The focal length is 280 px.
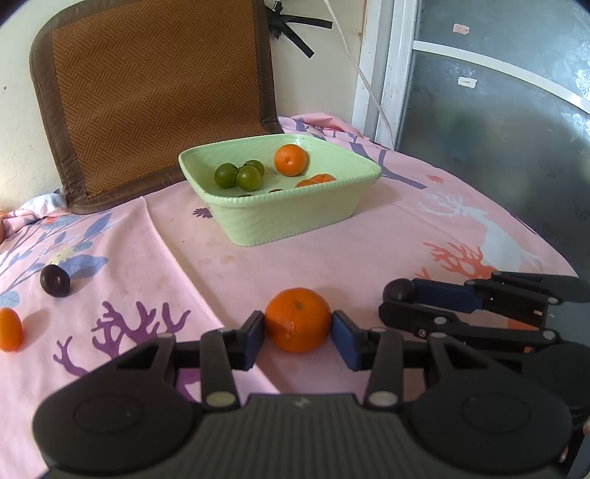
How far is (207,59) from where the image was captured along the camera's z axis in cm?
32.6

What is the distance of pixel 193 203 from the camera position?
28.0 centimetres

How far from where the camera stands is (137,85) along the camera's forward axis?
0.936 feet

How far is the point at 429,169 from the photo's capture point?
0.424m

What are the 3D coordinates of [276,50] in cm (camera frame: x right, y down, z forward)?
(-4.6, -37.2, 40.1)

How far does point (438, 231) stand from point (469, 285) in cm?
12.6

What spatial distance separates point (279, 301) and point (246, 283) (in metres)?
0.055

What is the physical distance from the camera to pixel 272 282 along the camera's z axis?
0.640ft

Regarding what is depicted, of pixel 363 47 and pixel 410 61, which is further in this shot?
pixel 363 47

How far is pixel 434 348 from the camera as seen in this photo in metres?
0.083

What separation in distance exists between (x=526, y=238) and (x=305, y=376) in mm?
352

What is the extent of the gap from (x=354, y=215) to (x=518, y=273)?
0.169 metres

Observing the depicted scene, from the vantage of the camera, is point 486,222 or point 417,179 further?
point 417,179

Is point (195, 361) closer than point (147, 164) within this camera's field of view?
Yes

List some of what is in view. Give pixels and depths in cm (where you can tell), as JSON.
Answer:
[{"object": "pale green bowl", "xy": [295, 217], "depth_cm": 22.2}, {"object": "glass door", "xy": [498, 129]}, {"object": "woven brown mat", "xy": [155, 88], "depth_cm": 30.4}, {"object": "small orange fruit", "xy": [9, 334]}]

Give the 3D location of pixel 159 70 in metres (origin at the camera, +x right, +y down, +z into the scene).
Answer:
(-0.206, -0.265, 0.293)

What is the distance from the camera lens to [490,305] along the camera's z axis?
5.71 inches

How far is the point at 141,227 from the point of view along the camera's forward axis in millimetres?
237
